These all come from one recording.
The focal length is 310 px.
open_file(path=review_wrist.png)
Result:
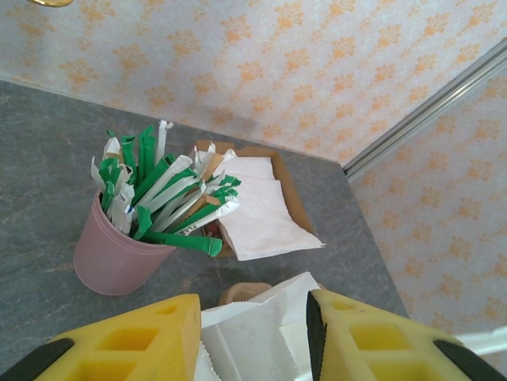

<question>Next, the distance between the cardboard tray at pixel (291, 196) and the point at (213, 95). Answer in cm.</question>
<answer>around 26.9 cm</answer>
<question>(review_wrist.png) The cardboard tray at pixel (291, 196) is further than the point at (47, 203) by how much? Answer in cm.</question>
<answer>around 23.8 cm</answer>
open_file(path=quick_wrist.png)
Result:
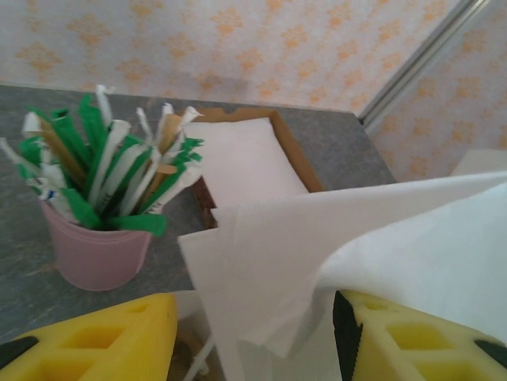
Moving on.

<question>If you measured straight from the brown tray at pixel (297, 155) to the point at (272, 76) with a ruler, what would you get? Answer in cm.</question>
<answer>around 20.1 cm</answer>
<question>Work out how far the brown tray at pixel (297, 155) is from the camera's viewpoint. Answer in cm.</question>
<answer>around 59.5 cm</answer>
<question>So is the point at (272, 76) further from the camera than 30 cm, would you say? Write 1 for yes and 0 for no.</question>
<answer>1</answer>
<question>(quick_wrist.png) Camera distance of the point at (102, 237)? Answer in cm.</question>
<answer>around 27.0 cm</answer>
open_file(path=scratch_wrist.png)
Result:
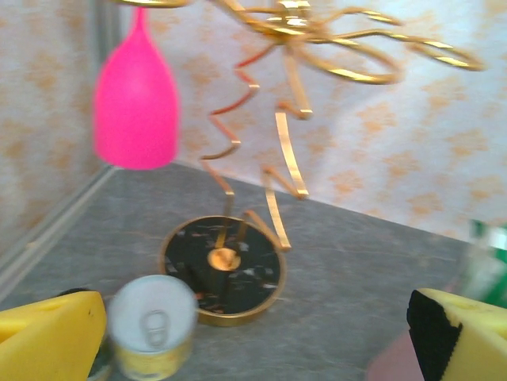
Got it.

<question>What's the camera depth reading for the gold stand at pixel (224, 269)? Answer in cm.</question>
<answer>around 37.8 cm</answer>
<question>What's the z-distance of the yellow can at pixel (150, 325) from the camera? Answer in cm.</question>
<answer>around 26.8 cm</answer>
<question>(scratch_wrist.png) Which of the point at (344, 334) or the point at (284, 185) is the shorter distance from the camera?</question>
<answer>the point at (344, 334)</answer>
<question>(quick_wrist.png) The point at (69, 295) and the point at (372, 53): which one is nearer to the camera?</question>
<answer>the point at (69, 295)</answer>
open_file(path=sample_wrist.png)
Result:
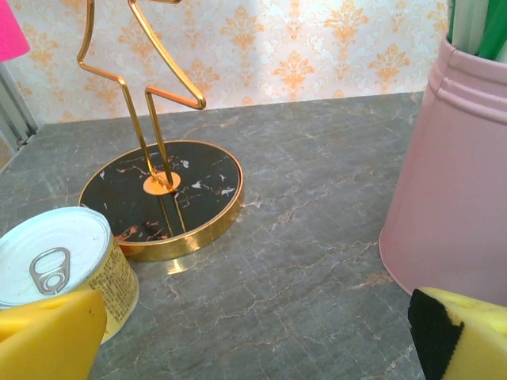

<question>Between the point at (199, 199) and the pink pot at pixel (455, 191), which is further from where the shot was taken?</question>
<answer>the point at (199, 199)</answer>
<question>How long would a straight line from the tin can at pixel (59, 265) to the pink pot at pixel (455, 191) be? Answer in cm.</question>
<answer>around 22.2 cm</answer>
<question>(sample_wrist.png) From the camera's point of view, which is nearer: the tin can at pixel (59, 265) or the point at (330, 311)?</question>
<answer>the tin can at pixel (59, 265)</answer>
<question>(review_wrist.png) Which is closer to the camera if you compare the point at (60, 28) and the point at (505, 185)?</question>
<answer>the point at (60, 28)</answer>
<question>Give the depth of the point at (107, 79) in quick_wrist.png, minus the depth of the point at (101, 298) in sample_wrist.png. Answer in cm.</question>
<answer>46.3 cm</answer>
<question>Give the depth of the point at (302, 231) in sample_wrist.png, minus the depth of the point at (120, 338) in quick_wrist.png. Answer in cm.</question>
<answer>20.2 cm</answer>
